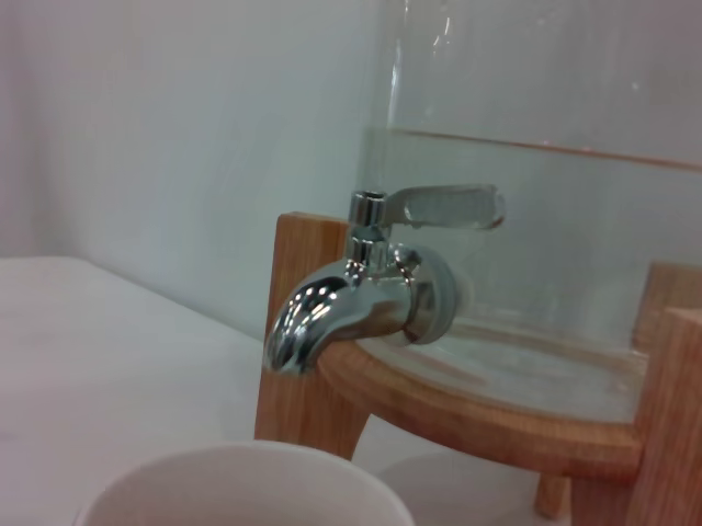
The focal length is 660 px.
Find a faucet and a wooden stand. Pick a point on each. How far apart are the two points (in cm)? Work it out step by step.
Faucet: at (386, 289), depth ≈ 20.3 cm
Wooden stand: at (634, 471), depth ≈ 19.8 cm
Offset across the image ≈ 9.0 cm
Depth offset = 20.3 - 19.8 = 0.5 cm
Distance = √(offset across the image² + depth offset²) = √(9.0² + 0.5²) = 9.0 cm
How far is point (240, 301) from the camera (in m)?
0.590
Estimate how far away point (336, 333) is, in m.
0.197
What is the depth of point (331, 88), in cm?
48.8
